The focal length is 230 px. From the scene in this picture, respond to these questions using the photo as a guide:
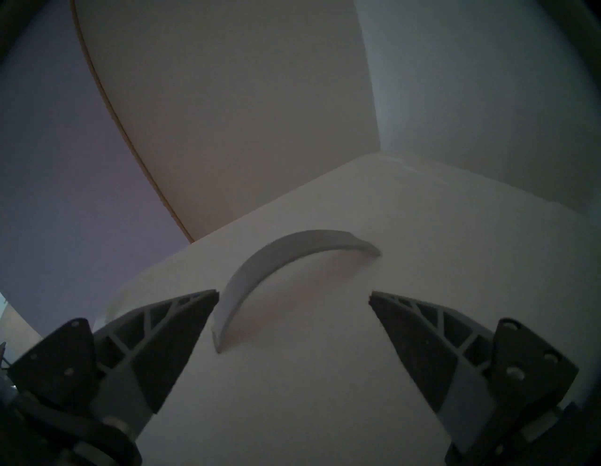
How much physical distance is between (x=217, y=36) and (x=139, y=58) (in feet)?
0.440

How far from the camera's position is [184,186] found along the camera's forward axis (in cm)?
42.2

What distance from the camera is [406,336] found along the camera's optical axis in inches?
3.45

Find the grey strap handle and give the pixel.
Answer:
(276,260)

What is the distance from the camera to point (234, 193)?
0.468m

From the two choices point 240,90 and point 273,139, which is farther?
point 273,139

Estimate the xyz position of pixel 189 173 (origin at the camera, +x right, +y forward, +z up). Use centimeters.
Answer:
(-20.3, 41.6, 10.4)

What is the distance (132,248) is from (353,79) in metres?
0.587

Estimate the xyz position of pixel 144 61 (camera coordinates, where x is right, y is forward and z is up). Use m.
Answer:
(-0.246, 0.308, 0.271)

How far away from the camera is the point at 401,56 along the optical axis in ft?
1.260

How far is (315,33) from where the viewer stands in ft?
1.298

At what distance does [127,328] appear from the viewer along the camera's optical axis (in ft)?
0.210

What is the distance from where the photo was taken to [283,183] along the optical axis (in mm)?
504

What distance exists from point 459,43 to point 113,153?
594 millimetres

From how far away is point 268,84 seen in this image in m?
0.405

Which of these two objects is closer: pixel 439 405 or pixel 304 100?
pixel 439 405

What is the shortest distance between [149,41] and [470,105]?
1.756 feet

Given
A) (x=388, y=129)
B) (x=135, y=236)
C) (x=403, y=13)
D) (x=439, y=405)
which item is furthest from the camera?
(x=388, y=129)
